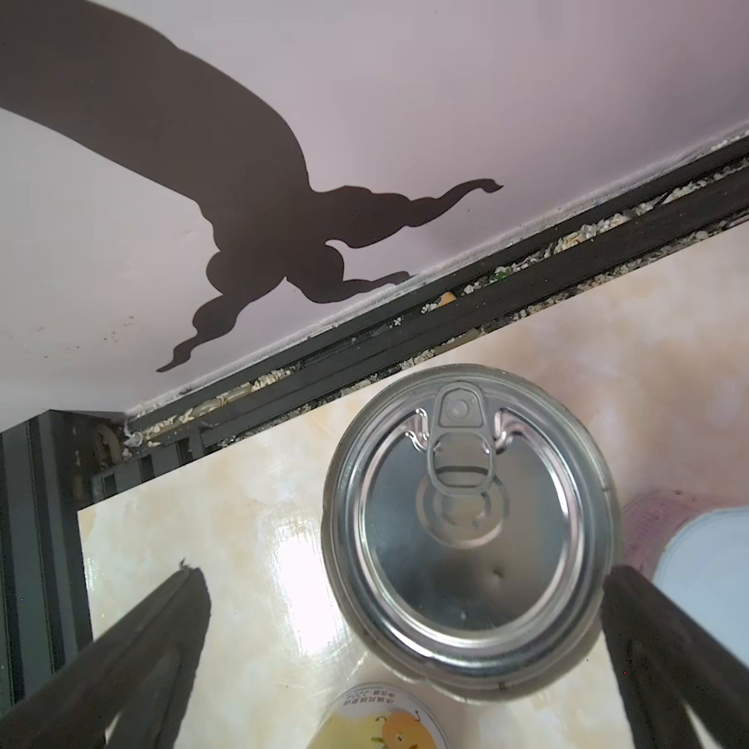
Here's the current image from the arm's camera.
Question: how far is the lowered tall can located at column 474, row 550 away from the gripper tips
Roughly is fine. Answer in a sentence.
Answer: The separation between the fingertips and the lowered tall can located at column 474, row 550 measures 4cm.

